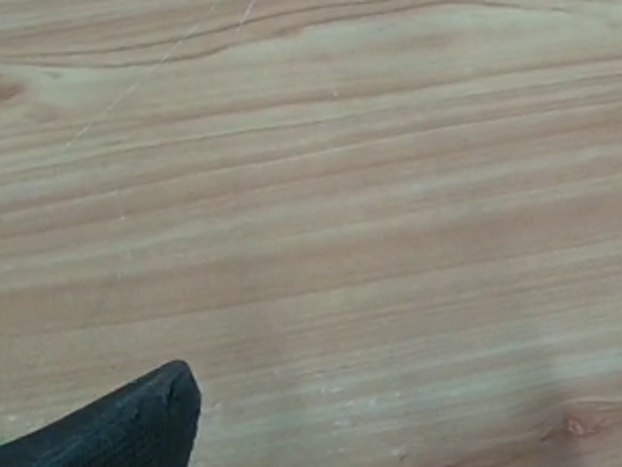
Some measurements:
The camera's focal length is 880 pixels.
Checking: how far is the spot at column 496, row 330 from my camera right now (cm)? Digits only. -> 20.4
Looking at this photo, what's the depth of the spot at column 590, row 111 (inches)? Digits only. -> 9.2
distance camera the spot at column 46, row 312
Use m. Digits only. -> 0.205
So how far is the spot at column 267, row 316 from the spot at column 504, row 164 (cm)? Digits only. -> 7.3
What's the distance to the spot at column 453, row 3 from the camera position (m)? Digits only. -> 0.248
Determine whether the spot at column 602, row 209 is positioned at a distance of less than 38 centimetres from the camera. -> yes
